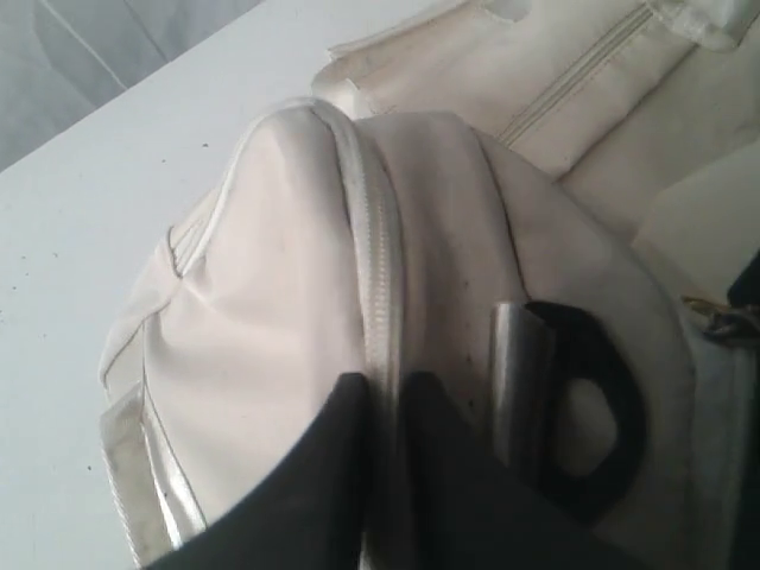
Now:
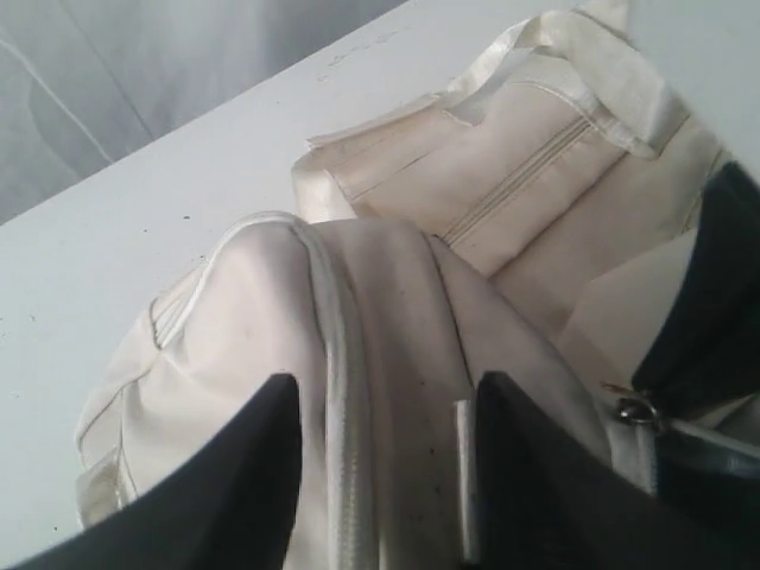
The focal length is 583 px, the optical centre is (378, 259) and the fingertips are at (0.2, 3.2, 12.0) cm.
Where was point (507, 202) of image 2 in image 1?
[558, 108]
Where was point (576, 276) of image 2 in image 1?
[639, 190]
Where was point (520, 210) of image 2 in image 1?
[573, 117]
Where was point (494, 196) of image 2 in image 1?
[542, 102]
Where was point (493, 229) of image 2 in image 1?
[542, 140]
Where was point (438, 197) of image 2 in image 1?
[477, 107]
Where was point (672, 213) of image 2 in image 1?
[753, 112]
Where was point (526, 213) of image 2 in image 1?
[579, 120]
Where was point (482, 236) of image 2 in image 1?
[530, 149]
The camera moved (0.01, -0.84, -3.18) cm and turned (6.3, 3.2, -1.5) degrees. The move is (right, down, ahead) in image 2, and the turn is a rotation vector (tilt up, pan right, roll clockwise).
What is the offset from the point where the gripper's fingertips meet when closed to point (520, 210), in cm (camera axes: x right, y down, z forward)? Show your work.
Same point in image 1: (573, 117)
Lens distortion: small
Corrected for the turn = (573, 117) rotated by (-6.3, -3.2, 1.5) degrees = (537, 190)
Disparity in y = 190 − 210 = -20 px
Pixels from centre = 190 − 259 = -69 px
Depth = (focal length × move down − pixels from centre × move ahead) ÷ disparity = (583 × (-0.84) − (-69) × (-3.18)) ÷ (-20) = (-489.72 − 219.42) ÷ (-20) = -709.14 ÷ (-20) = 35.5 cm
Right of the camera = (x − centre x) × depth ÷ focal length = (520 − 378) × 35.5 ÷ 583 = 8.6 cm
Down from the camera = (y − centre y) × depth ÷ focal length = (210 − 259) × 35.5 ÷ 583 = -3.0 cm
Offset = (right, down, depth) − fingertips = (8.6, -3.0, 35.5) − (0.2, 3.2, 12.0) = (8.4, -6.2, 23.5) cm
Is that point where the fingertips would close? no
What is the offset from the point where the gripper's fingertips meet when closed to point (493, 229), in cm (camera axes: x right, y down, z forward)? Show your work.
Same point in image 1: (542, 140)
Lens distortion: small
Corrected for the turn = (542, 140) rotated by (-6.3, -3.2, 1.5) degrees = (507, 211)
Disparity in y = 211 − 229 = -18 px
Pixels from centre = 211 − 259 = -48 px
Depth = (focal length × move down − pixels from centre × move ahead) ÷ disparity = (583 × (-0.84) − (-48) × (-3.18)) ÷ (-18) = (-489.72 − 152.64) ÷ (-18) = -642.36 ÷ (-18) = 35.7 cm
Right of the camera = (x − centre x) × depth ÷ focal length = (493 − 378) × 35.7 ÷ 583 = 7.0 cm
Down from the camera = (y − centre y) × depth ÷ focal length = (229 − 259) × 35.7 ÷ 583 = -1.8 cm
Offset = (right, down, depth) − fingertips = (7.0, -1.8, 35.7) − (0.2, 3.2, 12.0) = (6.8, -5.0, 23.7) cm
Is that point where the fingertips would close? no
